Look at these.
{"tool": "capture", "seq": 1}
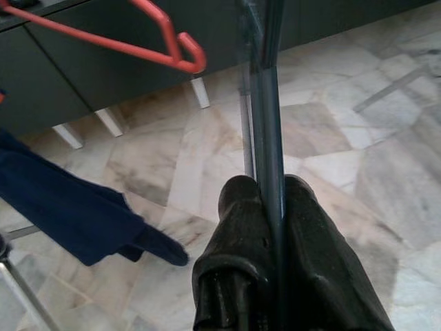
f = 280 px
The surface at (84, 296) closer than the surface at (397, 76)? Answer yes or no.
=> yes
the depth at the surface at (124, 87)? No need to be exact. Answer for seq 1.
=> 92 cm
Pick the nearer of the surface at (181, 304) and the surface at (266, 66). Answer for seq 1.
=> the surface at (266, 66)
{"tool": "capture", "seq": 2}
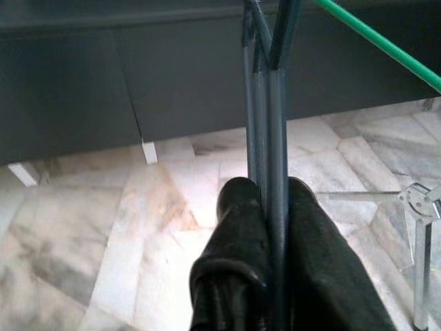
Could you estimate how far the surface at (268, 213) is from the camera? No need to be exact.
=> 7 cm
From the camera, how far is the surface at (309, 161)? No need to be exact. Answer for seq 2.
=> 103 cm
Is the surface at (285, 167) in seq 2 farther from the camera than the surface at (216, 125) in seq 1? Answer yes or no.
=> no
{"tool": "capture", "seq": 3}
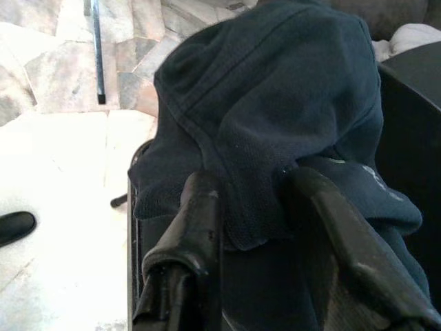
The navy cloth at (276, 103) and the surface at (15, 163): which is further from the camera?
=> the surface at (15, 163)
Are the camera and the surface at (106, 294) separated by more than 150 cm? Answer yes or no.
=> no
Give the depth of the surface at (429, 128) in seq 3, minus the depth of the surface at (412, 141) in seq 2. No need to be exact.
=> -84 cm
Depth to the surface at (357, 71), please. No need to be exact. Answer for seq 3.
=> 11 cm
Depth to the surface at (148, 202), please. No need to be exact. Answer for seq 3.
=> 12 cm
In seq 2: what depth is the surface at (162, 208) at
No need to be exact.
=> 89 cm
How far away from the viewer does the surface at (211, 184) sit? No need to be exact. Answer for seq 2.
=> 95 cm
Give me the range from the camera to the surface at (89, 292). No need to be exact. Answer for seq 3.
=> 66 cm
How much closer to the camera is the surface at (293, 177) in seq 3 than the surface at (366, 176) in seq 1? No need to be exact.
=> 74 cm
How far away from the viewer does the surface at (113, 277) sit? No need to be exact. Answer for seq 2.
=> 76 cm
